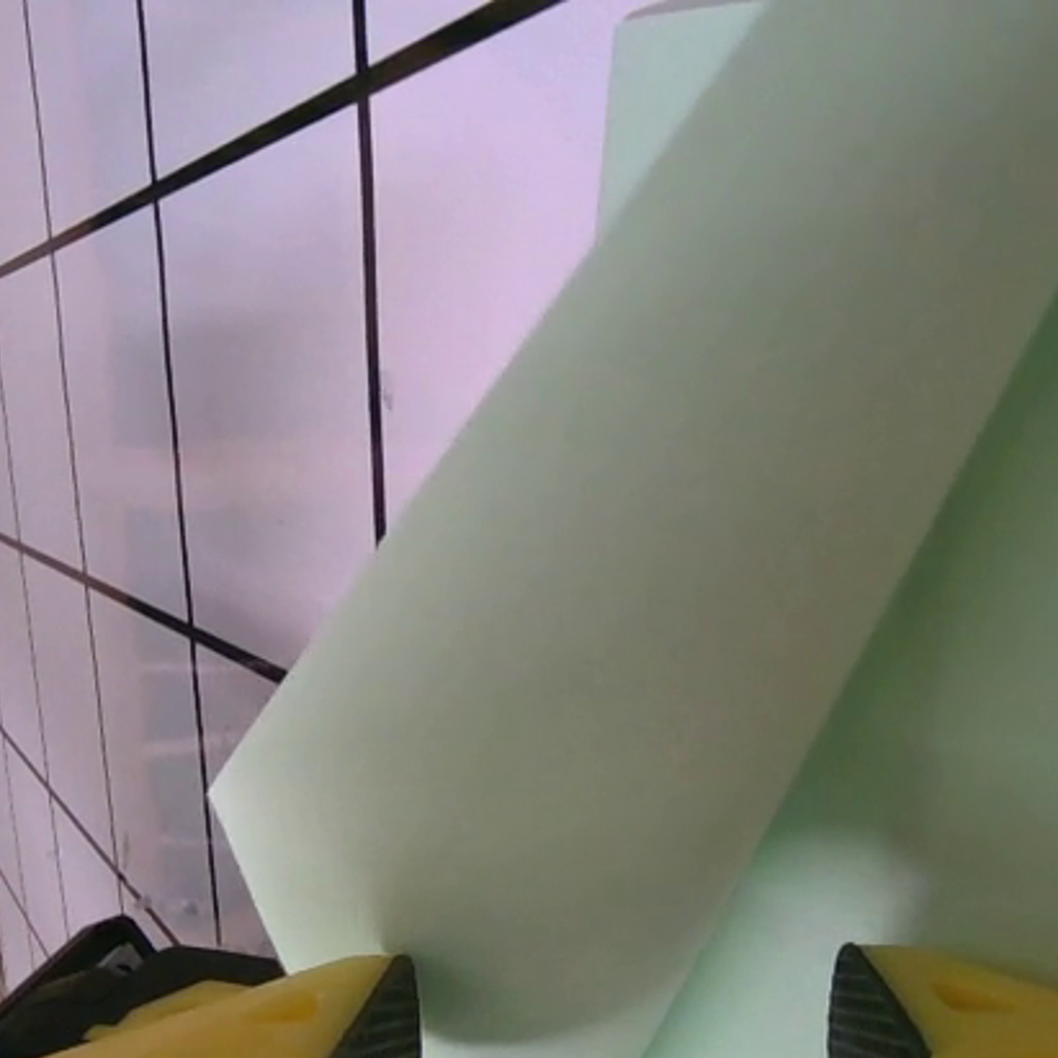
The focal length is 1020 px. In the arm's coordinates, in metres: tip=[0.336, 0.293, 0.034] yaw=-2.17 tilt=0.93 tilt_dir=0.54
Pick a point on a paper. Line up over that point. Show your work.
Paper: pixel (812, 593)
Spot straight below the gripper: (788, 936)
Error right in the picture ≈ 0.011 m
Error up in the picture ≈ 0.038 m
Picture right, in the arm's axes = (cos(yaw), sin(yaw)) = (cos(-2.17), sin(-2.17)) = (-0.564, -0.826)
Picture up, in the arm's axes = (-sin(yaw), cos(yaw)) = (0.826, -0.564)
Move = error right · picture right + error up · picture up = 0.011 · (-0.564, -0.826) + 0.038 · (0.826, -0.564) = (0.025, -0.031) m
Goal = tip + move = (0.336, 0.293) + (0.025, -0.031) = (0.361, 0.262) m
Length of the move = √(0.025² + (-0.031)²) = 0.040 m
Lined up before the move (within 0.02 m)? 0.040 ≥ 0.02, so no
